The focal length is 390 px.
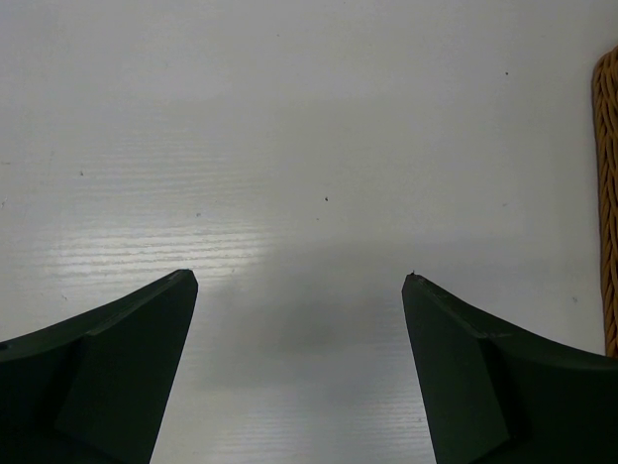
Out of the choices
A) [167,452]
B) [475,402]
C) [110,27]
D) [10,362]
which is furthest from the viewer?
[110,27]

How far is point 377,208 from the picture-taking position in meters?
0.266

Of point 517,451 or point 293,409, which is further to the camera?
point 293,409

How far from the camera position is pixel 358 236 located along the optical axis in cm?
26.3

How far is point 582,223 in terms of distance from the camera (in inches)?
11.11

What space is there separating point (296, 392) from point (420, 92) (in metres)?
0.223

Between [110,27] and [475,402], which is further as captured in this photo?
[110,27]

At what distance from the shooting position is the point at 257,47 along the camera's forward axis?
0.268 m

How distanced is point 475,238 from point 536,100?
0.380 feet

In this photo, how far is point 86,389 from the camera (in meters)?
0.081

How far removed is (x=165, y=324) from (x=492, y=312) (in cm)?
22.8

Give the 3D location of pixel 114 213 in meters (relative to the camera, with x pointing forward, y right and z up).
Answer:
(0.248, -0.124, 0.012)

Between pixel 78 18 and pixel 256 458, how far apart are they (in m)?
0.308

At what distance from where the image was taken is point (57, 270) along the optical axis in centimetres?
24.1

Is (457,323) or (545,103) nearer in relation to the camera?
(457,323)

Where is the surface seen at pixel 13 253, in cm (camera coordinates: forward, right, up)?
(23.9, -18.2, -1.3)

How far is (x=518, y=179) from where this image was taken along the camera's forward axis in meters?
0.280

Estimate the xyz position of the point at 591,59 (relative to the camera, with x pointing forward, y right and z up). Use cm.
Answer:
(29.5, 21.7, 13.2)

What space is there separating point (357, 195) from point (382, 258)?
4.6cm

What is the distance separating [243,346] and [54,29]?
0.787 feet

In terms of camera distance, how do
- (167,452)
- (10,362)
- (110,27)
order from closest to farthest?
(10,362), (167,452), (110,27)

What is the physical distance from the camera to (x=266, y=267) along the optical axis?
255 millimetres

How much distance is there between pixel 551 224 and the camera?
280 millimetres
